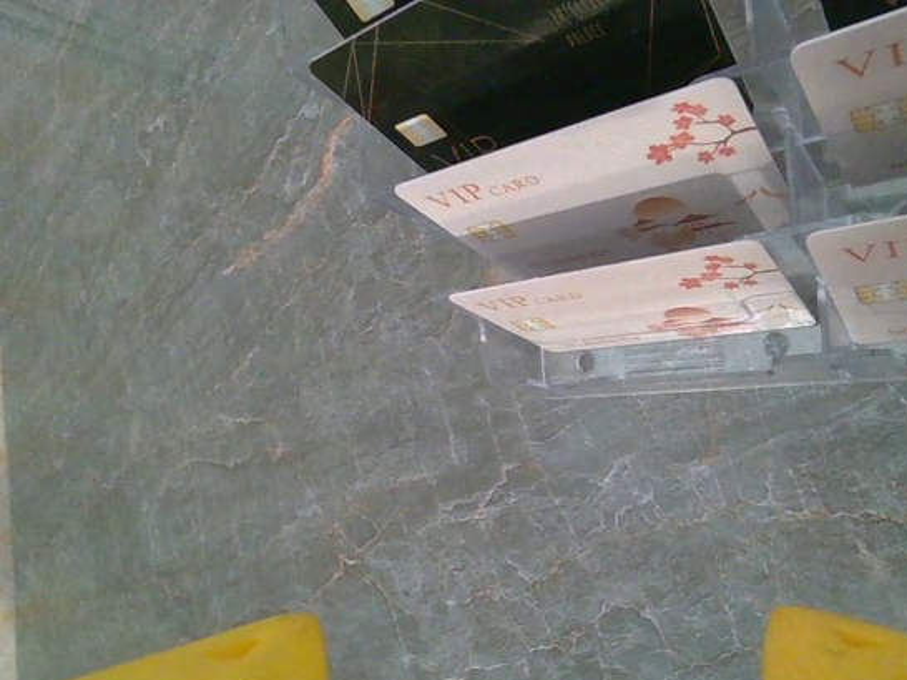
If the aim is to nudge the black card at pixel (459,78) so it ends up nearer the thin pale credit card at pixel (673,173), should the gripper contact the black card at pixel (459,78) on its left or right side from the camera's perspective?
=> Left.
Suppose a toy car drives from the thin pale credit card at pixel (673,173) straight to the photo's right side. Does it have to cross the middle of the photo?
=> No.
